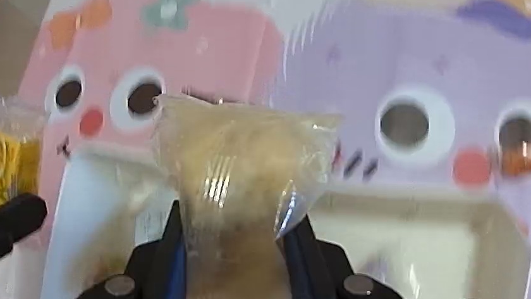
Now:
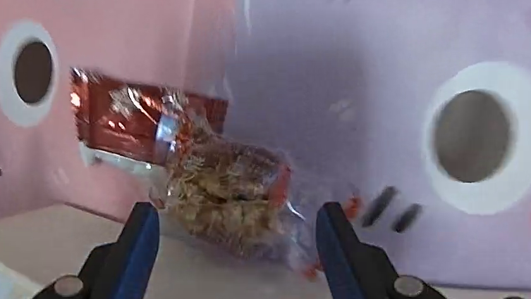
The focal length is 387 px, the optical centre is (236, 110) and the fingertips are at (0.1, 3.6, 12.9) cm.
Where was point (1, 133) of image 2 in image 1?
[107, 139]
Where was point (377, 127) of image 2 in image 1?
[350, 121]
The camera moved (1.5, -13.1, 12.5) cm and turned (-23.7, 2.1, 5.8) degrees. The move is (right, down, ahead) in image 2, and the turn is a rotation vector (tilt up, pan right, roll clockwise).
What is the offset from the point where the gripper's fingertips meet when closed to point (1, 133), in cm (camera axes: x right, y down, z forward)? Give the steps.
Match in image 1: (107, 139)
Lens distortion: noticeable, but triangulation still works here
Corrected for the turn = (107, 139) rotated by (23.7, -2.1, -5.8) degrees = (79, -12)
Shift in y = -12 − 133 = -145 px
Pixels from centre = -12 − 110 = -122 px
Depth = (focal length × move down − pixels from centre × move ahead) / shift = (387 × (-13.1) − (-122) × 12.5) / (-145) = (-5069.7 − (-1525)) / (-145) = -3544.7 / (-145) = 24.4 cm
Right of the camera ≈ -17.1 cm
Down from the camera ≈ 1.7 cm
From the fingertips = (right, down, depth) − fingertips = (-17.1, 1.7, 24.4) − (0.1, 3.6, 12.9) = (-17.2, -1.9, 11.5) cm
Between the fingers? no
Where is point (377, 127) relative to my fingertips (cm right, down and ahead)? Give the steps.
Match in image 1: (350, 121)
Lens distortion: small
Corrected for the turn = (350, 121) rotated by (23.7, -2.1, -5.8) degrees = (335, -58)
Shift in y = -58 − 127 = -185 px
Pixels from centre = -58 − 110 = -168 px
Depth = (focal length × move down − pixels from centre × move ahead) / shift = (387 × (-13.1) − (-168) × 12.5) / (-185) = (-5069.7 − (-2100)) / (-185) = -2969.7 / (-185) = 16.1 cm
Right of the camera ≈ 6.1 cm
Down from the camera ≈ 0.7 cm
From the fingertips = (right, down, depth) − fingertips = (6.1, 0.7, 16.1) − (0.1, 3.6, 12.9) = (6.0, -2.9, 3.2) cm
Between the fingers? no
